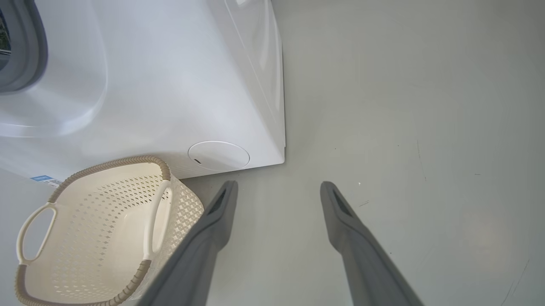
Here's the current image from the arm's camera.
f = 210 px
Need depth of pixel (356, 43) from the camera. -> 52.9 centimetres
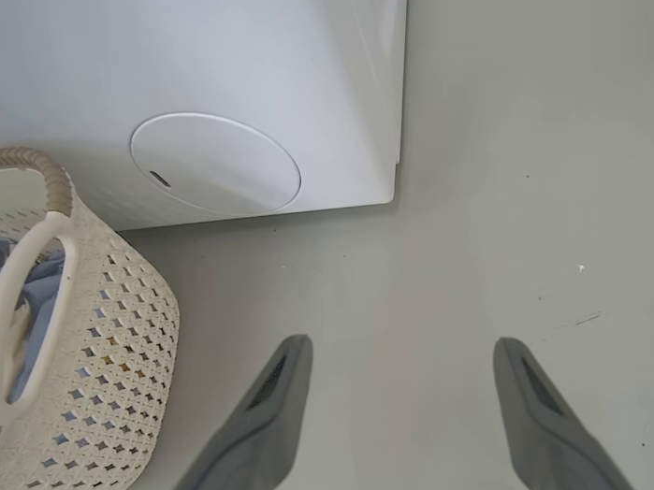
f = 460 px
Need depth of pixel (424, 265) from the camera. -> 32.4 centimetres
